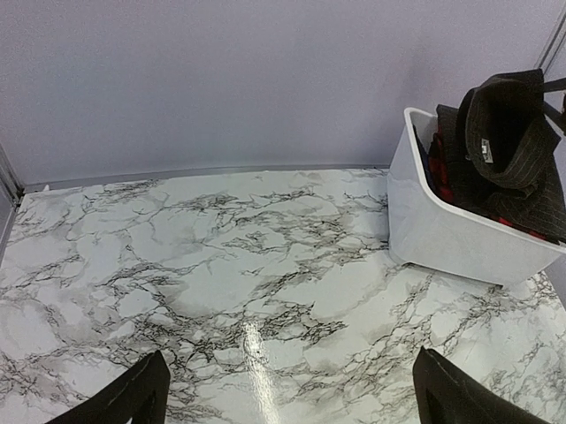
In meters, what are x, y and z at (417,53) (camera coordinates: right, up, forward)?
(0.240, 0.306, 0.462)

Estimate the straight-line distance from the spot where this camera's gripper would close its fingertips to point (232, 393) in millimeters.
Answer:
276

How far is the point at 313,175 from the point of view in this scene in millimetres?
587

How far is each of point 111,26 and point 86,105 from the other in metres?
0.144

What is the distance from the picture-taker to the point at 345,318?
1.315ft

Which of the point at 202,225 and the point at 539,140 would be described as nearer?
the point at 539,140

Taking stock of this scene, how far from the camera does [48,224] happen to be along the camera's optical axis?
0.402 m

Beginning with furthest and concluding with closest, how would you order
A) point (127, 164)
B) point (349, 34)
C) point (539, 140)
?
1. point (127, 164)
2. point (349, 34)
3. point (539, 140)

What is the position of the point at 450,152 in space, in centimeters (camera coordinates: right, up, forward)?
(22.2, 9.0, 36.2)

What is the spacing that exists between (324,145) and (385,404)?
0.480 m

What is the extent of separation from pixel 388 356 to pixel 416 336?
0.058 meters

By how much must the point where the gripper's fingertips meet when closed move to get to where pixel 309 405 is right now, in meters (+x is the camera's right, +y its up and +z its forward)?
(0.024, -0.175, 0.222)

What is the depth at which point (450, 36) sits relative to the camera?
44.0cm

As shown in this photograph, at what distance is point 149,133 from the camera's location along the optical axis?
1.554ft

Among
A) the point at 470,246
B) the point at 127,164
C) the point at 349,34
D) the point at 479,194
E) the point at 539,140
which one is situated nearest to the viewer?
the point at 539,140

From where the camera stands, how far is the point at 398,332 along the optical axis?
1.302 feet

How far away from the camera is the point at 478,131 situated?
31.3 cm

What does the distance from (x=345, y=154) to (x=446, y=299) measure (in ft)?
1.187

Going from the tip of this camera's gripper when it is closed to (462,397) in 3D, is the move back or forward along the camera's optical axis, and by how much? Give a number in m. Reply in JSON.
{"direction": "back", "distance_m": 0.033}

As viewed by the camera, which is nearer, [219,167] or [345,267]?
[345,267]

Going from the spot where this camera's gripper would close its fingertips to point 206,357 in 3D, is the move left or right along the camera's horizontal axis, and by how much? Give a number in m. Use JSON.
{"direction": "left", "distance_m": 0.103}

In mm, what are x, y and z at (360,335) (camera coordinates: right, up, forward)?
(100, -164, 387)

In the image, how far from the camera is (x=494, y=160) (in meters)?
0.303

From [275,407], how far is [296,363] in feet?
0.211

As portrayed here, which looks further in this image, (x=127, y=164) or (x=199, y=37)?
(x=127, y=164)

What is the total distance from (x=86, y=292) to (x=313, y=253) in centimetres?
35.2

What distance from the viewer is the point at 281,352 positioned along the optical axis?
0.356m
